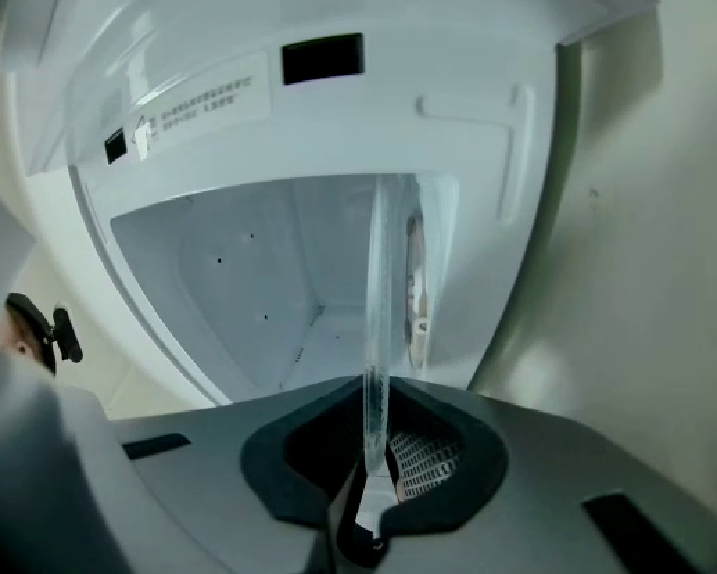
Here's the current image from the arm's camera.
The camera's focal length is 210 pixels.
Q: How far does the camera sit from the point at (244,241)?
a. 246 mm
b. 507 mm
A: a. 246 mm
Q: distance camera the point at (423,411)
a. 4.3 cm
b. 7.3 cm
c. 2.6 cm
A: b. 7.3 cm
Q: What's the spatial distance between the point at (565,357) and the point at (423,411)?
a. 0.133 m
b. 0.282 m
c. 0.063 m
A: c. 0.063 m
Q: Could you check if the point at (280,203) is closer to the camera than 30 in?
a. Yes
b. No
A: a. Yes
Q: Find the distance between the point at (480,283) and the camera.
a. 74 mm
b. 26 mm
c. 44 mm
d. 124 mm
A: a. 74 mm
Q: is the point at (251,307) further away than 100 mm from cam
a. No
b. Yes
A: b. Yes
